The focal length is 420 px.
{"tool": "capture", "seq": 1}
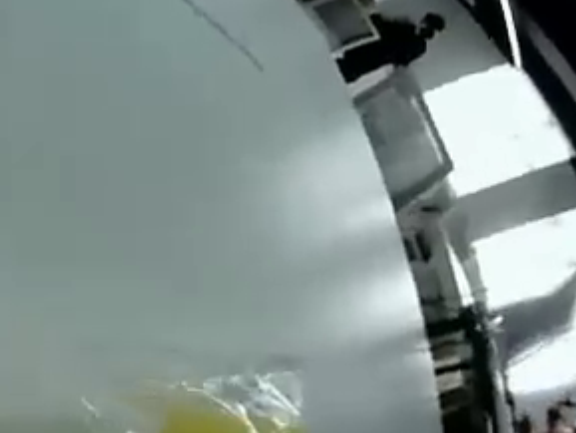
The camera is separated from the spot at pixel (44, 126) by 5.9 inches.
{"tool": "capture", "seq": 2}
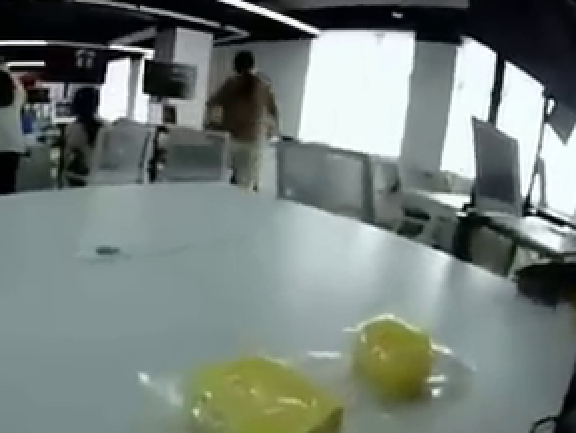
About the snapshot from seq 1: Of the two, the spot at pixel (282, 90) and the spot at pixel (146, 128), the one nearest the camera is the spot at pixel (146, 128).
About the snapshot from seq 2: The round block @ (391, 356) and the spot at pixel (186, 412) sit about 7.5 inches from each other.
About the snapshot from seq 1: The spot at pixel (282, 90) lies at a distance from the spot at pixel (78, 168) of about 12.3 inches.
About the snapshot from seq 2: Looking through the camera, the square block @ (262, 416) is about 9.1 inches away.
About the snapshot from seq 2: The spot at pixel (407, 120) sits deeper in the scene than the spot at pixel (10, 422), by 165.8 inches.
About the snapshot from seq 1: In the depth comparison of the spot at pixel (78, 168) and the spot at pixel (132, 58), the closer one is the spot at pixel (78, 168).
